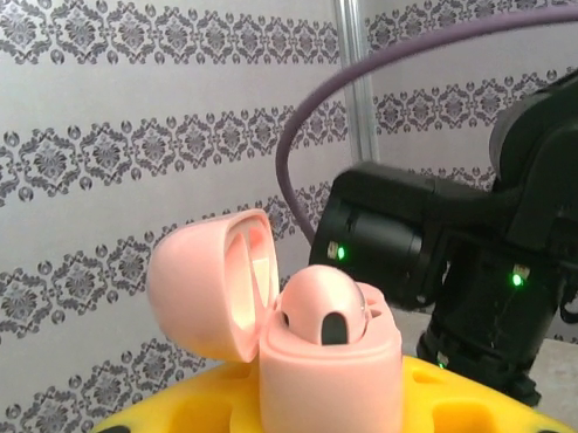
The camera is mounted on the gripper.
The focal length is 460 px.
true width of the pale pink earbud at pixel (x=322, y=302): 1.3 centimeters
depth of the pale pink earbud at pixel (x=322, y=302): 6.2 centimeters
